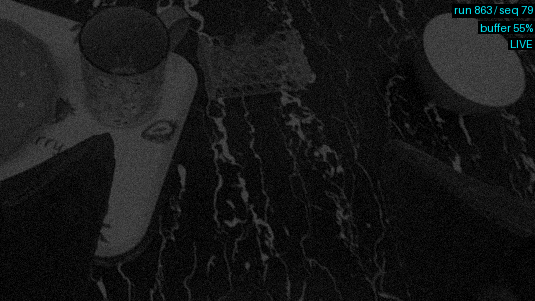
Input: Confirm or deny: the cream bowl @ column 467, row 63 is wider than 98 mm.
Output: Yes.
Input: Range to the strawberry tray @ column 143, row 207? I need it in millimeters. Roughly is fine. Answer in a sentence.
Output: I'd say 481 mm.
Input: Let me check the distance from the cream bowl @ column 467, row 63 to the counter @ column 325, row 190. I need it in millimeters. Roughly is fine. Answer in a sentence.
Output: The distance is about 305 mm.
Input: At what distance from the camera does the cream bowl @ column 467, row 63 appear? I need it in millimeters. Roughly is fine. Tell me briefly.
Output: Roughly 676 mm.
